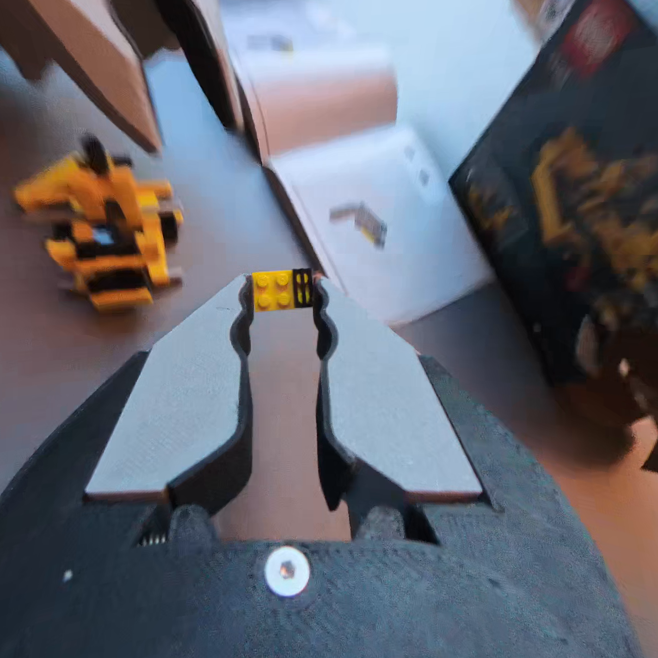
Q: How far is point x=23, y=363 from me, looking through this camera, in m?
A: About 0.148 metres
Q: Point x=28, y=102 vs point x=87, y=280: is the first one farther from the camera?
A: Yes
Q: If you measured straight from point x=146, y=283 to point x=491, y=482 with a ruler, what would you get, in m?
A: About 0.148 metres
